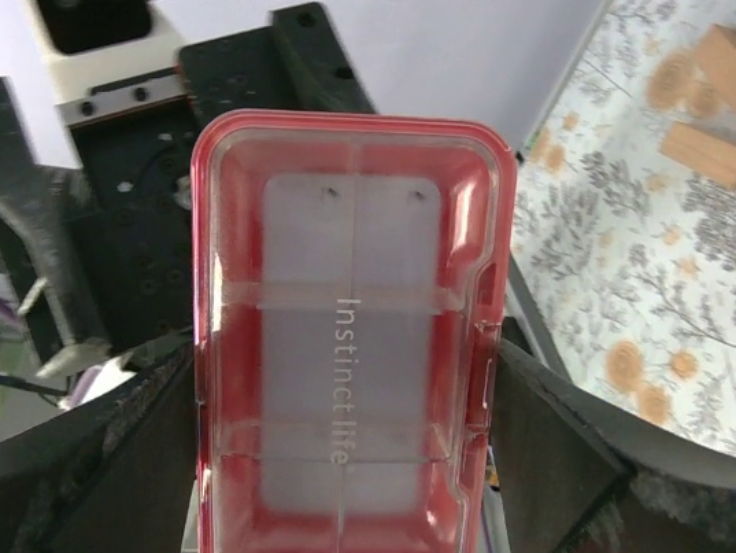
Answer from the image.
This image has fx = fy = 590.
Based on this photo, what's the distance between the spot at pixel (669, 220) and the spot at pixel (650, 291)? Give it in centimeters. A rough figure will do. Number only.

5

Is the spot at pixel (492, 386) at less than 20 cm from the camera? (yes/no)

Yes

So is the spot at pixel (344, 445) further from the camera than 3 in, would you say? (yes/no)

Yes

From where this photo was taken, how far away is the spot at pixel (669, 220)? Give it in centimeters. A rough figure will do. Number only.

44

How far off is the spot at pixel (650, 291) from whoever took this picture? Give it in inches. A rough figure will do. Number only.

18

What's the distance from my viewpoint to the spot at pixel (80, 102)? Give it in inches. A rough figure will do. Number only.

8

